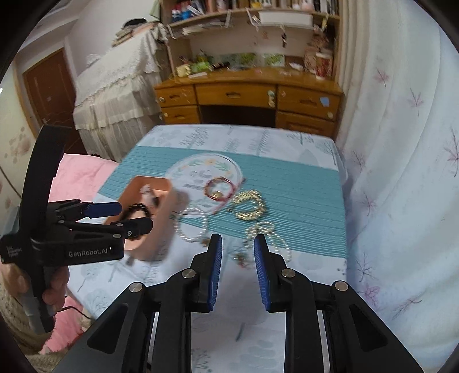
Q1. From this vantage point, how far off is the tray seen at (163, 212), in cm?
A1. Roughly 32.7cm

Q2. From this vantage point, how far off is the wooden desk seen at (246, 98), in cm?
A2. Roughly 87.0cm

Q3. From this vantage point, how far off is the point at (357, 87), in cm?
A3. Roughly 48.5cm

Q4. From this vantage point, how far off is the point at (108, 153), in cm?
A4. Roughly 151.1cm

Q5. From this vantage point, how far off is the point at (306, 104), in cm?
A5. Roughly 78.1cm

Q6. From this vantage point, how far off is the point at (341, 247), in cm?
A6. Roughly 27.6cm

